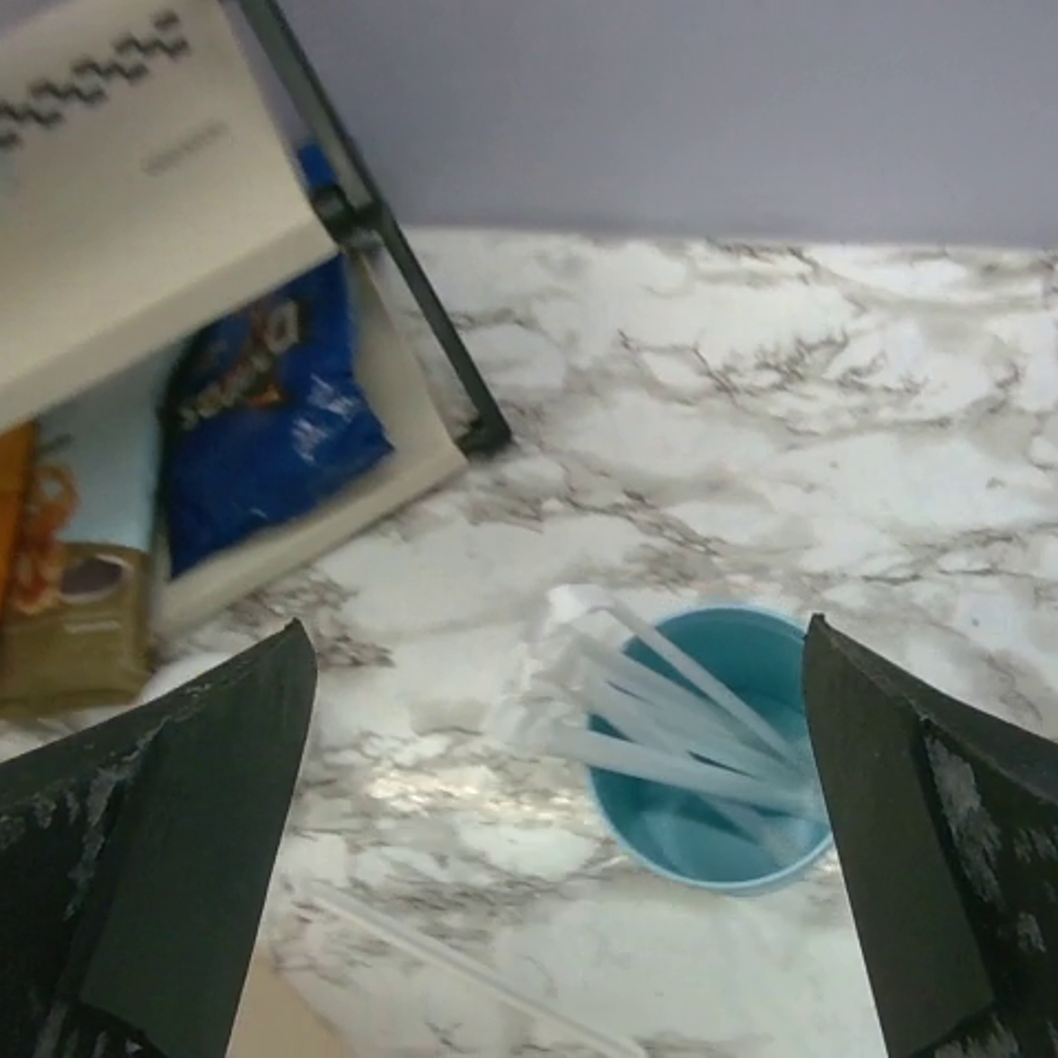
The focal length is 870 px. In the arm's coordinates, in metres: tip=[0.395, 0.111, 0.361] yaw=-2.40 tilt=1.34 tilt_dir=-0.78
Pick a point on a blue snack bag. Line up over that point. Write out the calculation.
Blue snack bag: at (272, 428)
Going straight down, the gripper lands at: (702, 851)
Gap right in the image ~ -0.227 m
Gap up in the image ~ 0.229 m
Image right, in the arm's axes = (cos(yaw), sin(yaw)) = (cos(-2.40), sin(-2.40)) = (-0.737, -0.675)
Image up, in the arm's axes = (-sin(yaw), cos(yaw)) = (0.675, -0.737)
Move = gap right * image right + gap up * image up = -0.227 * (-0.737, -0.675) + 0.229 * (0.675, -0.737) = (0.322, -0.016) m
Target = tip + move = (0.395, 0.111) + (0.322, -0.016) = (0.717, 0.095) m
Length of the move = sqrt(0.322**2 + (-0.016)**2) = 0.322 m
Lined up already (within 0.02 m)? 0.322 >= 0.02, so no
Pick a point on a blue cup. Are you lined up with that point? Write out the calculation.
Blue cup: at (748, 649)
Going straight down, the gripper lands at: (702, 851)
Gap right in the image ~ 0.032 m
Gap up in the image ~ 0.070 m
Image right, in the arm's axes = (cos(yaw), sin(yaw)) = (cos(-2.40), sin(-2.40)) = (-0.737, -0.675)
Image up, in the arm's axes = (-sin(yaw), cos(yaw)) = (0.675, -0.737)
Move = gap right * image right + gap up * image up = 0.032 * (-0.737, -0.675) + 0.070 * (0.675, -0.737) = (0.024, -0.073) m
Target = tip + move = (0.395, 0.111) + (0.024, -0.073) = (0.419, 0.038) m
Length of the move = sqrt(0.024**2 + (-0.073)**2) = 0.077 m
Lined up (within 0.02 m)? 0.077 >= 0.02, so no
